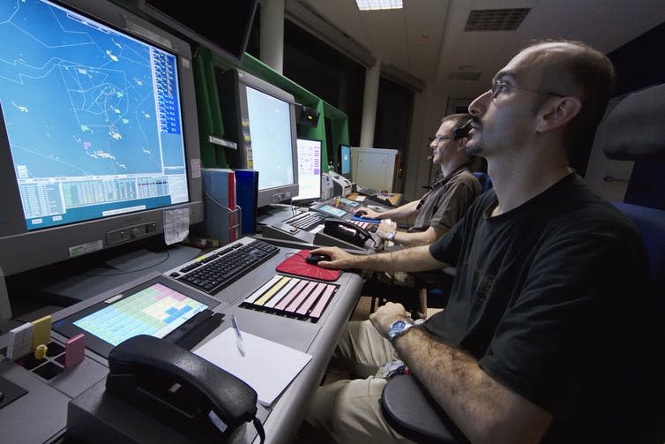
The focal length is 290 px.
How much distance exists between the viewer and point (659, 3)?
2.94m

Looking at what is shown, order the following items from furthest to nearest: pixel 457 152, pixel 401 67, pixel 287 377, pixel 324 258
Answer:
1. pixel 401 67
2. pixel 457 152
3. pixel 324 258
4. pixel 287 377

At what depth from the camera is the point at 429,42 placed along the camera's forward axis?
4543mm

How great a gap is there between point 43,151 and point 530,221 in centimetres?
111

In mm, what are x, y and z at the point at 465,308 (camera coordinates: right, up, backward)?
(397, -259, -872)

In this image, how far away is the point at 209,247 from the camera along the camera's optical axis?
1.07 meters

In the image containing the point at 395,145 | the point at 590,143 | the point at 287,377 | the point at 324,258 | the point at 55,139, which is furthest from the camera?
the point at 395,145

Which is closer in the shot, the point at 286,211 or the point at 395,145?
the point at 286,211

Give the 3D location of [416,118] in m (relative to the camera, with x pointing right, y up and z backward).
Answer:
(2.06, 2.52, -7.12)

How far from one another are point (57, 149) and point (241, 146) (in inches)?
29.3

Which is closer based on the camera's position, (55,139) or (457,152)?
(55,139)

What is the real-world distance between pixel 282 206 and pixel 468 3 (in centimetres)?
334

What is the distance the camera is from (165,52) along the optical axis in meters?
0.88

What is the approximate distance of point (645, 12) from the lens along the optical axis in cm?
315

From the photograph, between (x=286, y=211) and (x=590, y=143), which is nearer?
(x=286, y=211)

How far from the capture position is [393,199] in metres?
3.43

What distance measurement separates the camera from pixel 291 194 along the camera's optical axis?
1.78m

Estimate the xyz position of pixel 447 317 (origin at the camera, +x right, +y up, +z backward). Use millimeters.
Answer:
(372, -308, -942)

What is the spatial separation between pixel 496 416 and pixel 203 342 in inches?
21.6

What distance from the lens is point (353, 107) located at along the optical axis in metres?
5.73

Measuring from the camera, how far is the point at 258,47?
10.1ft

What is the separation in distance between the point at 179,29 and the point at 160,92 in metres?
0.35

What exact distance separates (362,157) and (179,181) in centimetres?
337
